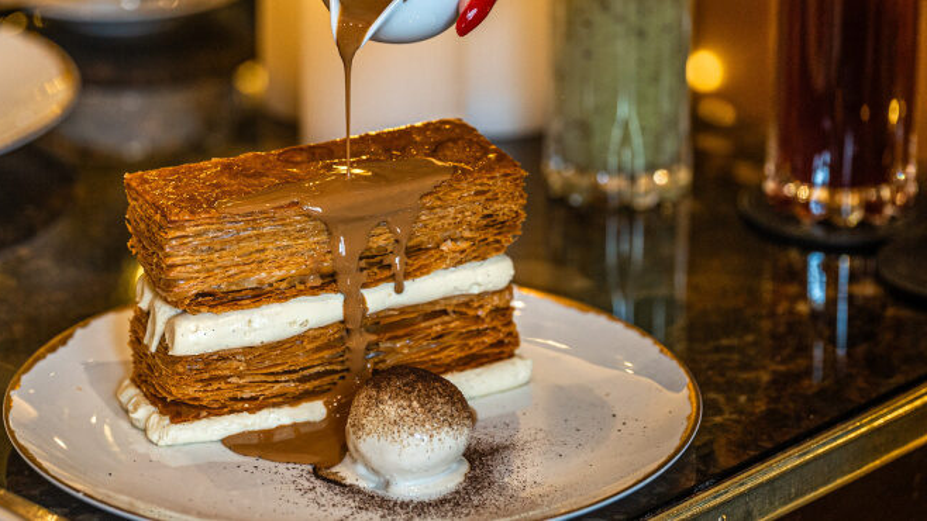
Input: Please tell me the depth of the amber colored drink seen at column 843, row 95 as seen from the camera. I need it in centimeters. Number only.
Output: 83.7
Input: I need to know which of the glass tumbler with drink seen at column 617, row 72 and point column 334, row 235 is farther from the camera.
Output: glass tumbler with drink seen at column 617, row 72
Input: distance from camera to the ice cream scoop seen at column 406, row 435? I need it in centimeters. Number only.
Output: 65.6
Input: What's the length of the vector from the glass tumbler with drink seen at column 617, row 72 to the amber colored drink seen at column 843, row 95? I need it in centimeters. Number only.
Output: 9.1
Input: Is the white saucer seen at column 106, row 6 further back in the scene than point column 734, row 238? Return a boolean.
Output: True
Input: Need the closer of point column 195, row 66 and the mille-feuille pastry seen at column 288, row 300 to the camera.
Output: mille-feuille pastry seen at column 288, row 300
